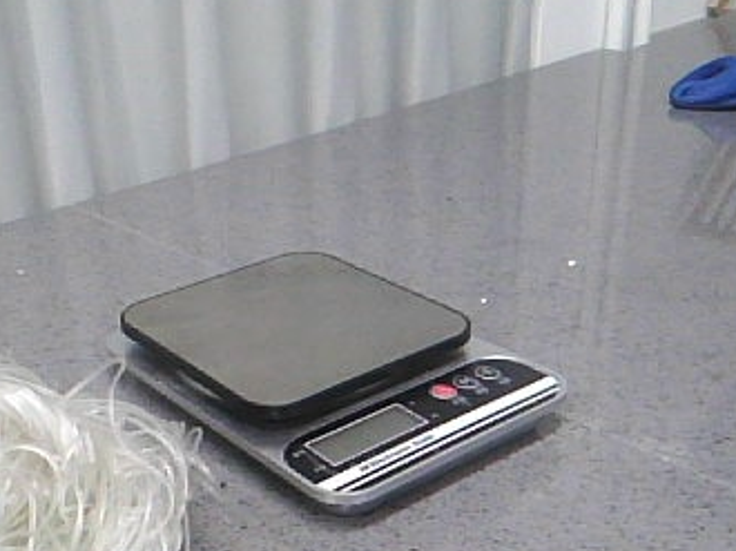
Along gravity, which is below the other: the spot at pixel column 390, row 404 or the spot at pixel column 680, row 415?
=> spot at pixel column 680, row 415
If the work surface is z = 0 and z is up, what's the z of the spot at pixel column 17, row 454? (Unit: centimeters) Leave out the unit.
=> 6.6
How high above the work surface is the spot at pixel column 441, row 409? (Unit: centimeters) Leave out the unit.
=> 2.3
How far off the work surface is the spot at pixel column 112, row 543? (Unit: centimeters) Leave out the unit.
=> 3.9
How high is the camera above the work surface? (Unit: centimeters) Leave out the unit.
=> 26.7
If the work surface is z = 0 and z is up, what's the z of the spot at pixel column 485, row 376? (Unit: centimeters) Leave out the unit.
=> 2.3
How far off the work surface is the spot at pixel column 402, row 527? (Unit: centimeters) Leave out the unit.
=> 0.0
